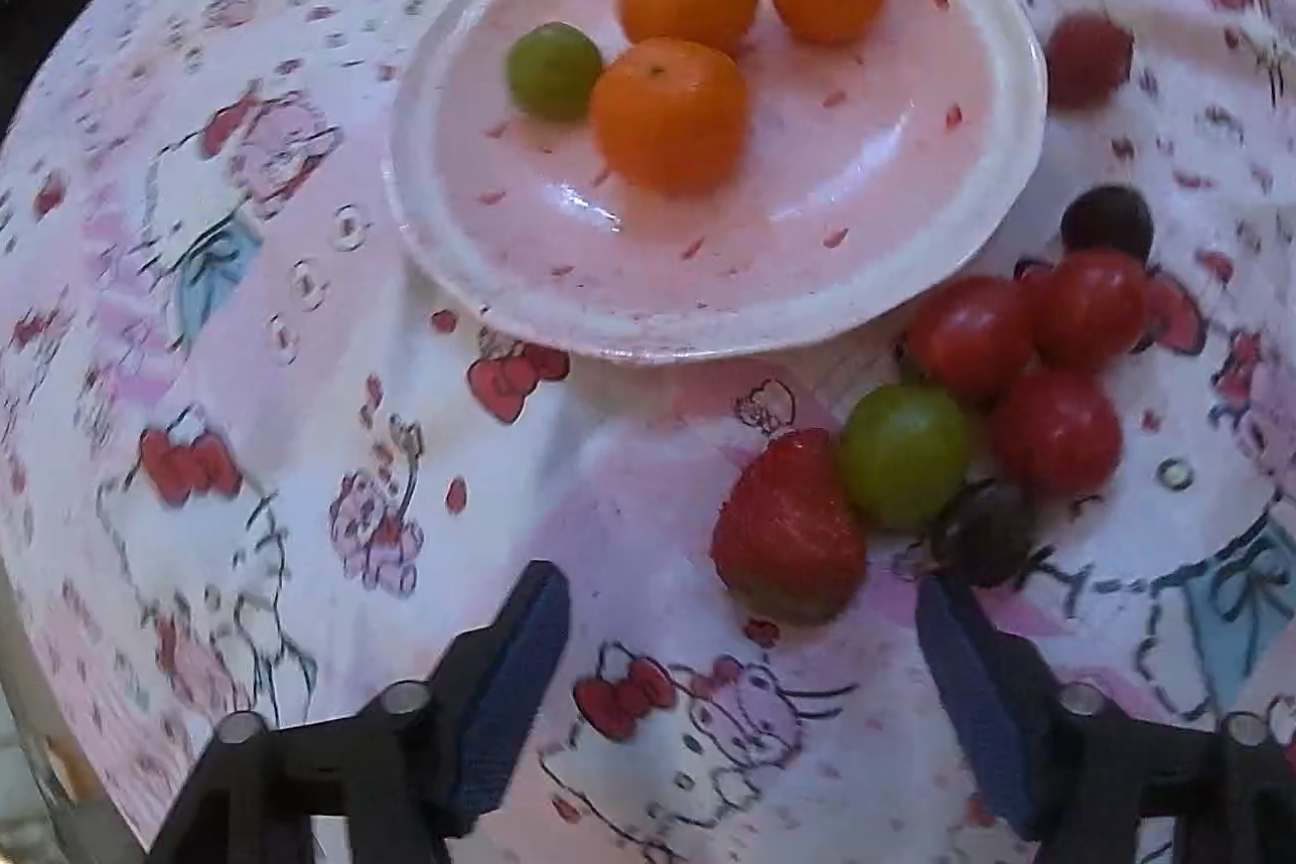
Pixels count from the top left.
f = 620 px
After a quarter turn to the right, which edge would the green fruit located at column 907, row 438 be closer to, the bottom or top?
bottom

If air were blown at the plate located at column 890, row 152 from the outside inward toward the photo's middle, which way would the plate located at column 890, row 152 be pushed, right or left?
left

